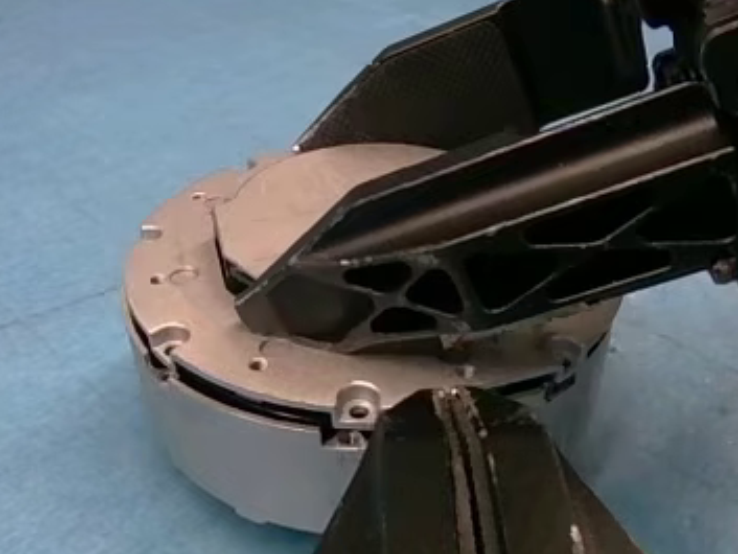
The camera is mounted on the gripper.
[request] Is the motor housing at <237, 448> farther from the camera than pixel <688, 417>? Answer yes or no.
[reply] No
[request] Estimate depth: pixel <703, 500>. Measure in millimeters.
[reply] 150 mm
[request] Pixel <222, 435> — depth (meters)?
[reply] 0.125 m
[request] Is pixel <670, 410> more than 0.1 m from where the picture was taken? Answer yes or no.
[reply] Yes
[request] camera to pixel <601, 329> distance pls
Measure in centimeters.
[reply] 12.8 cm
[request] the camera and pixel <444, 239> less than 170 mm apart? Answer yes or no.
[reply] Yes
